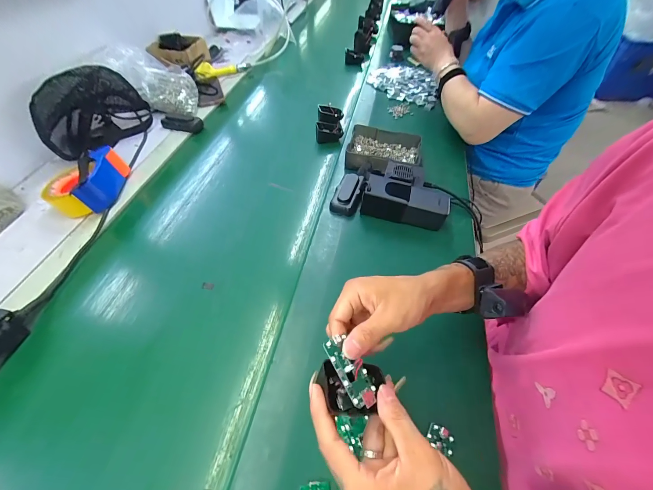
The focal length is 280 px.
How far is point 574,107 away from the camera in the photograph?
0.63 meters

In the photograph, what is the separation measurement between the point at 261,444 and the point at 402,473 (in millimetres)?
203

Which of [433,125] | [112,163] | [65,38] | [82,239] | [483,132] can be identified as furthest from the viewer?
[65,38]

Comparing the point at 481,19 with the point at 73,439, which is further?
the point at 481,19

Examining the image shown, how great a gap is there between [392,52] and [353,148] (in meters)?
0.63

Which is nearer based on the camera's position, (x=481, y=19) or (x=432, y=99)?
(x=432, y=99)

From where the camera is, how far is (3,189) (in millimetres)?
567

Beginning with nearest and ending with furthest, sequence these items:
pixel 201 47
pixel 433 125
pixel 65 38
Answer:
pixel 433 125
pixel 201 47
pixel 65 38

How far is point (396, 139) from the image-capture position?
0.67 metres

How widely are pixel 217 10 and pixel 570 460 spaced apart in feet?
5.32

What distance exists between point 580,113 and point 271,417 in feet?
2.89

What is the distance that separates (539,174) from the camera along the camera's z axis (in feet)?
2.49

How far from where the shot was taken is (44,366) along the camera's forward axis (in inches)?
22.21

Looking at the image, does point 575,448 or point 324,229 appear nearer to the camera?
point 575,448

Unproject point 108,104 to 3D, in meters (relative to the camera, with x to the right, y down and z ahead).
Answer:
(-0.579, -0.373, 0.745)

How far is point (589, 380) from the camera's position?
0.730 feet

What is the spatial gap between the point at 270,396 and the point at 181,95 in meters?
0.80

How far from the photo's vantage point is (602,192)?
25.3cm

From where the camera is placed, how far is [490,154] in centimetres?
73.3

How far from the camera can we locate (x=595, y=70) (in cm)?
57.4

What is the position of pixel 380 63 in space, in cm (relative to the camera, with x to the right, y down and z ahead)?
(21.6, -72.7, 112.0)

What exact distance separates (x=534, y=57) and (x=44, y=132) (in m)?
1.04

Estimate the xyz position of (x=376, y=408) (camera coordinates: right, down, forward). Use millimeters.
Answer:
(42, 139, 238)
